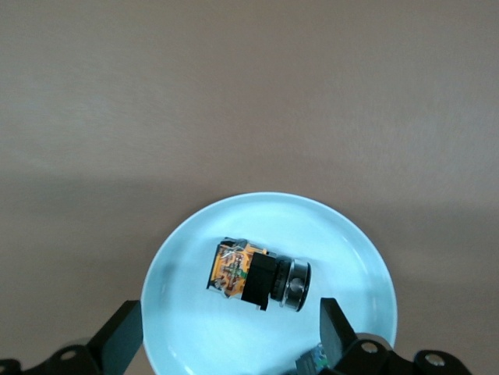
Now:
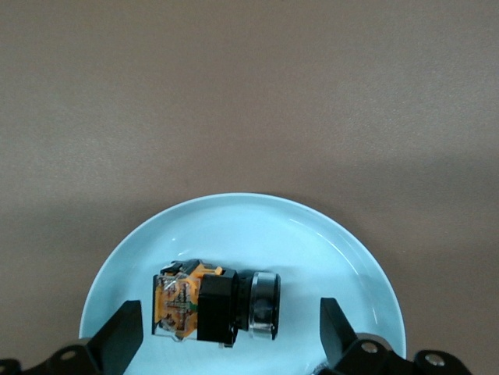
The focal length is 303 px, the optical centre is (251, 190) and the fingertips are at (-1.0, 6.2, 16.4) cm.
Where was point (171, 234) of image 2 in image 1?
[229, 216]
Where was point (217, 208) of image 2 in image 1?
[270, 203]
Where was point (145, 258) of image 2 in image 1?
[205, 230]
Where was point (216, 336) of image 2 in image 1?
[256, 299]
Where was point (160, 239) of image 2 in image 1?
[219, 218]
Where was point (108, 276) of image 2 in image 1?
[176, 239]
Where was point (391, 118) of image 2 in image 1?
[418, 161]
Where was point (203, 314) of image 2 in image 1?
[250, 281]
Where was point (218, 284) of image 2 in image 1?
[265, 261]
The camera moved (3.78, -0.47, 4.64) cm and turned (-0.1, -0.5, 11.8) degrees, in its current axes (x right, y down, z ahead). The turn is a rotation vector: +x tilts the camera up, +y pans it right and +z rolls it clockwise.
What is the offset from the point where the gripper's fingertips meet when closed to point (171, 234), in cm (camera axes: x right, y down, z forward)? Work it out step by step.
Match in image 1: (229, 216)
Lens distortion: small
Without the rotation = (229, 216) rotated by (0.1, 0.5, -11.8) degrees = (237, 219)
Parallax in x = 237 - 171 = 66 px
Pixels from centre = 237 - 251 = -14 px
Depth = (focal length · move right - pixels from centre · move ahead) / parallax = (303 · 3.78 - (-14) · 4.64) / 66 = (1145.34 - (-64.96)) / 66 = 1210.3 / 66 = 18.3 cm
Right of the camera = (x - centre x) · depth / focal length = (171 - 251) · 18.3 / 303 = -4.8 cm
Down from the camera = (y - centre y) · depth / focal length = (234 - 190) · 18.3 / 303 = 2.7 cm
From the fingertips = (right, down, depth) - fingertips = (-4.8, 2.7, 18.3) - (-1.0, 6.2, 16.4) = (-3.8, -3.5, 1.9) cm
Between the fingers? no
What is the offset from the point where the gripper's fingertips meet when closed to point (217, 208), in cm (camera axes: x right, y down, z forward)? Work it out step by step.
Match in image 1: (270, 203)
Lens distortion: small
Without the rotation = (270, 203) rotated by (0.1, 0.5, -11.8) degrees = (275, 198)
Parallax in x = 275 - 217 = 58 px
Pixels from centre = 275 - 251 = 24 px
Depth = (focal length · move right - pixels from centre · move ahead) / parallax = (303 · 3.78 - 24 · 4.64) / 58 = (1145.34 - 111.36) / 58 = 1033.98 / 58 = 17.8 cm
Right of the camera = (x - centre x) · depth / focal length = (217 - 251) · 17.8 / 303 = -2.0 cm
Down from the camera = (y - centre y) · depth / focal length = (208 - 190) · 17.8 / 303 = 1.1 cm
From the fingertips = (right, down, depth) - fingertips = (-2.0, 1.1, 17.8) - (-1.0, 6.2, 16.4) = (-1.0, -5.1, 1.4) cm
Between the fingers? no
